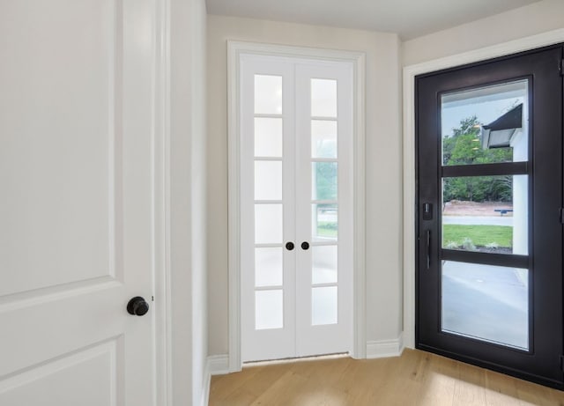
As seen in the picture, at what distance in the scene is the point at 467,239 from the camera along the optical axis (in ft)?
7.39

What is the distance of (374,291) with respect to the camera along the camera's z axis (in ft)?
7.69

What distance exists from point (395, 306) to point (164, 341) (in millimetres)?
1846

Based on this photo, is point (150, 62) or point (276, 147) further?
point (276, 147)

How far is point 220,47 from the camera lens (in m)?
2.09

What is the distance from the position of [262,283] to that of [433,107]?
1.92m

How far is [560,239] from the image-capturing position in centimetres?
192

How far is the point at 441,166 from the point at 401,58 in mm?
941

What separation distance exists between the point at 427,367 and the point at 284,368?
1.05 metres

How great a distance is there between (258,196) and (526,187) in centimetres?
186

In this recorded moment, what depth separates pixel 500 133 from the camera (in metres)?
2.12

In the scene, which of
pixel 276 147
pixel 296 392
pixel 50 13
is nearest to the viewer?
pixel 50 13

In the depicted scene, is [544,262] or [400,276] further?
[400,276]

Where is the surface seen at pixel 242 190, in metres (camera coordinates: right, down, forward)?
(-0.29, -0.09, 2.21)

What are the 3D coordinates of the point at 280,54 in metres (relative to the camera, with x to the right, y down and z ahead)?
(-0.01, -1.08, 2.16)

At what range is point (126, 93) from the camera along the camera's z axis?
40.4 inches

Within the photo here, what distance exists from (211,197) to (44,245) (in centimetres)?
129

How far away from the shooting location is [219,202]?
6.93 ft

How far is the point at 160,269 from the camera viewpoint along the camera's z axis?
1148 millimetres

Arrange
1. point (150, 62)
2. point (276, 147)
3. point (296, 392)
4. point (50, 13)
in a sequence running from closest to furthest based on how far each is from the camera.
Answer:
point (50, 13)
point (150, 62)
point (296, 392)
point (276, 147)

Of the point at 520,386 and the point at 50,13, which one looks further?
the point at 520,386

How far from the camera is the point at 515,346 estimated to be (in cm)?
207

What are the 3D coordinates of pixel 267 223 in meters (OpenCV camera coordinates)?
(-0.11, 0.15, 2.25)
